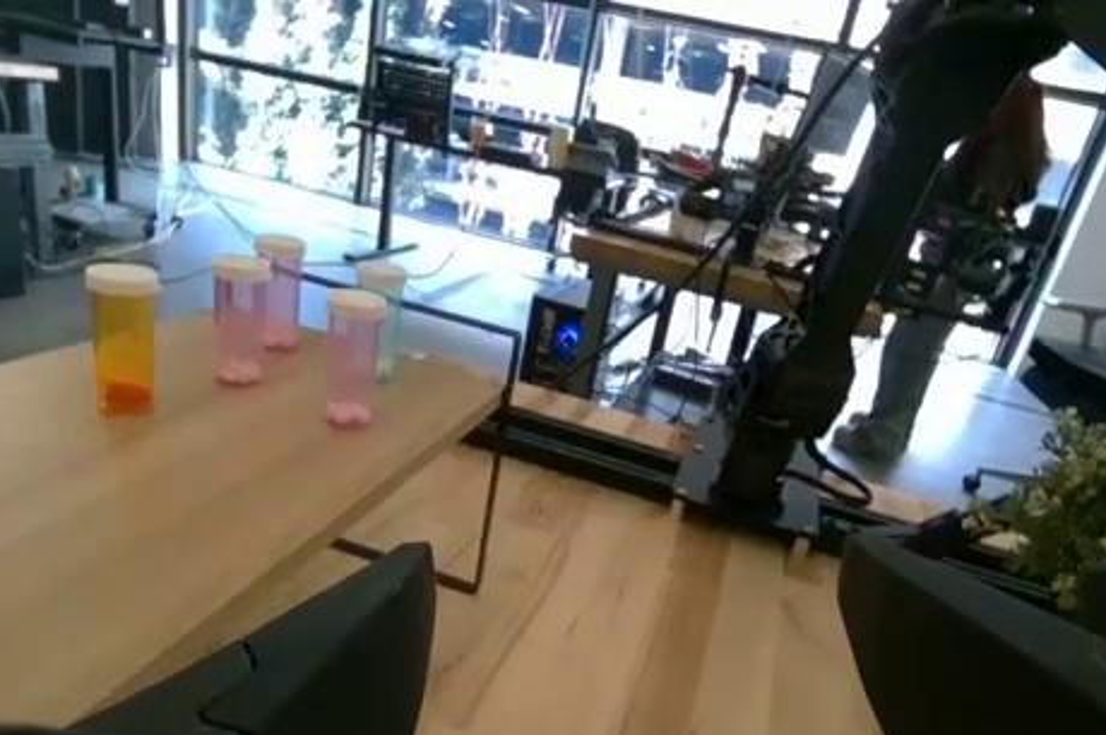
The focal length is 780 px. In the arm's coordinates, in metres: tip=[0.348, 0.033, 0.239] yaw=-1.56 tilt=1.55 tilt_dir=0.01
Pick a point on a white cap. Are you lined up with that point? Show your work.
White cap: at (121, 279)
Spot straight below the gripper: below the picture
Error right in the picture ≈ -0.192 m
Error up in the picture ≈ 0.224 m
Picture right, in the arm's axes = (cos(yaw), sin(yaw)) = (cos(-1.56), sin(-1.56)) = (0.011, -1.000)
Picture up, in the arm's axes = (-sin(yaw), cos(yaw)) = (1.000, 0.011)
Move = error right × picture right + error up × picture up = -0.192 × (0.011, -1.000) + 0.224 × (1.000, 0.011) = (0.222, 0.194) m
New position = tip + move = (0.348, 0.033) + (0.222, 0.194) = (0.570, 0.227) m
Length of the move = √(0.222² + 0.194²) = 0.295 m
Lined up (within 0.02 m)? 0.295 ≥ 0.02, so no
